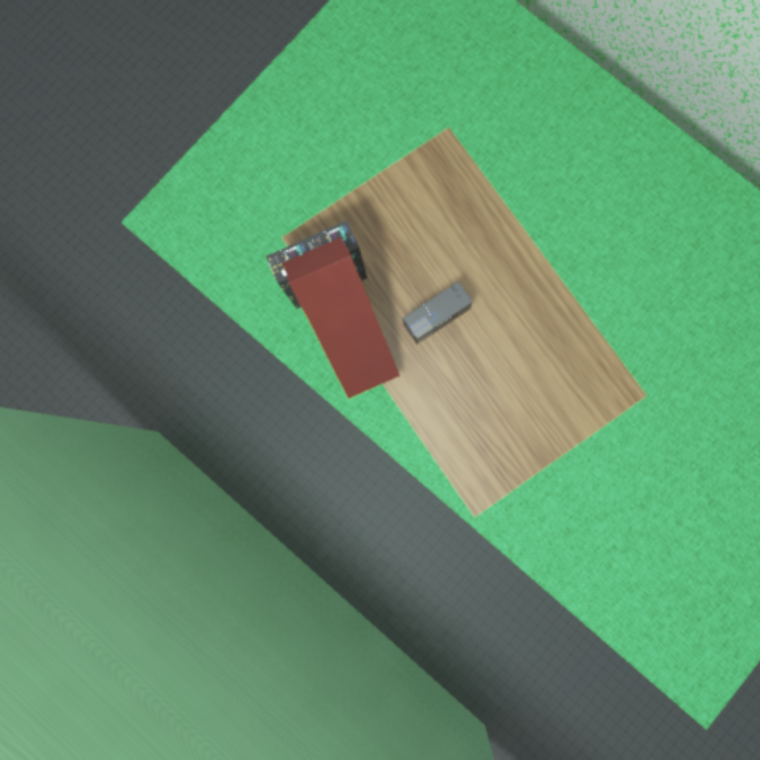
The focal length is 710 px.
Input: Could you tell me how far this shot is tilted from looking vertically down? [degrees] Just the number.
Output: 8
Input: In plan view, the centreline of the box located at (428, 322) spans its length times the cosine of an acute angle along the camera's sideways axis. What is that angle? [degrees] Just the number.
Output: 34
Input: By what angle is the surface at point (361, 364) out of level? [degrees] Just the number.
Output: 51
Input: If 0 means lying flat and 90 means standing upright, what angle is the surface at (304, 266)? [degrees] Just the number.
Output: 38
